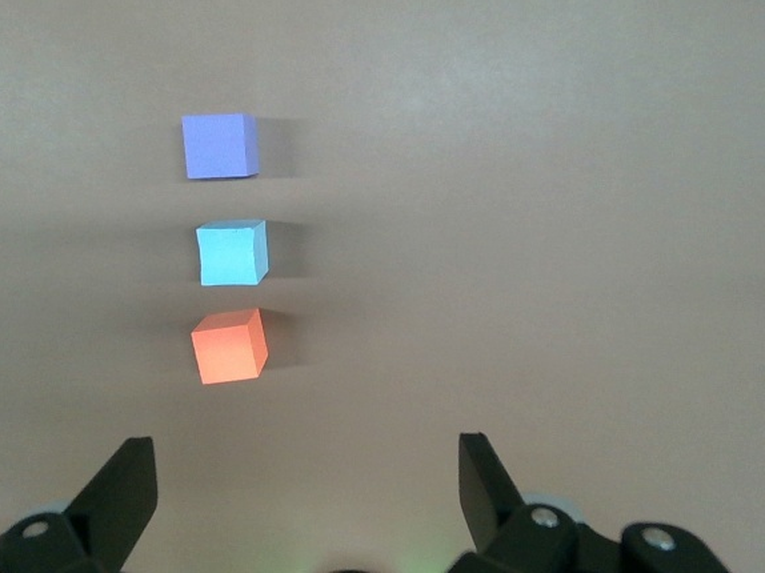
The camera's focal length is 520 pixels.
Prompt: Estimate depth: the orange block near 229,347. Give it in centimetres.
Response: 54.2 cm

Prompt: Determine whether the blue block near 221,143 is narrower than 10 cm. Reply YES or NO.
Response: YES

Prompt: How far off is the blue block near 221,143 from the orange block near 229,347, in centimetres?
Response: 21.0 cm

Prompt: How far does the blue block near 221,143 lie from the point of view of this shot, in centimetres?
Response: 49.1 cm

